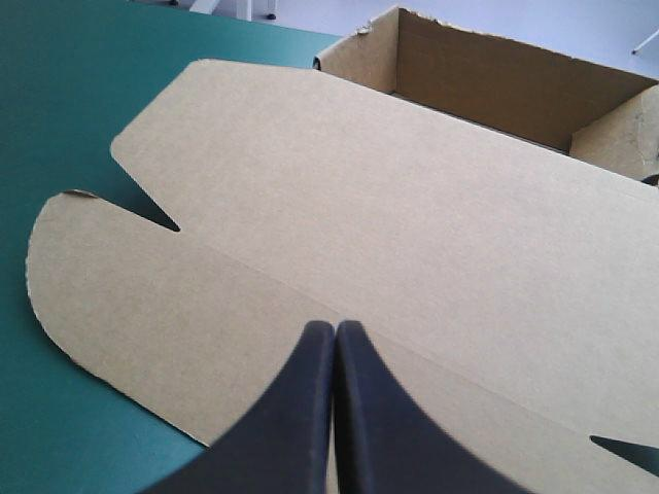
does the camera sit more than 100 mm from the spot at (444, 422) Yes
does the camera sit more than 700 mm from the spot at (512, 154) No
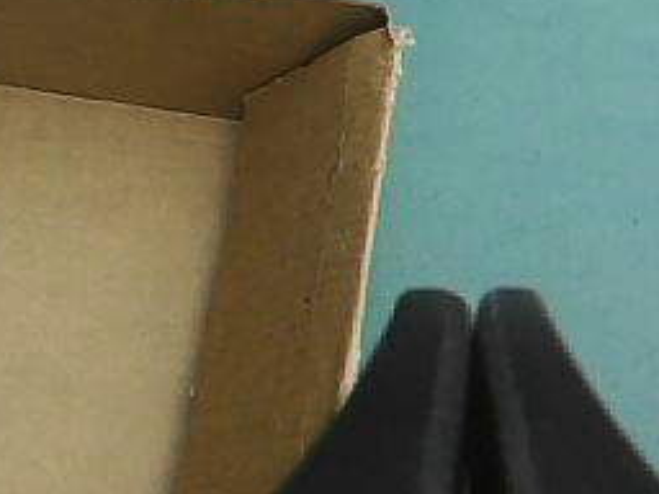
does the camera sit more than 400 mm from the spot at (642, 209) Yes
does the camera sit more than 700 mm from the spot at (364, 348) No
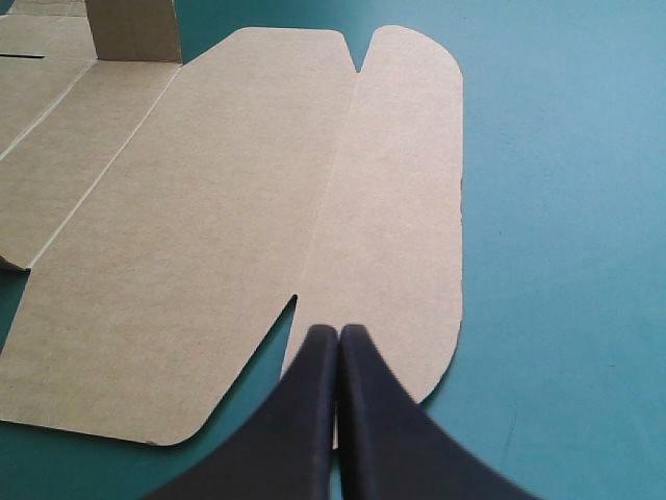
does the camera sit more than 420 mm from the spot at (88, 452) No
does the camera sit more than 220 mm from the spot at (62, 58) Yes
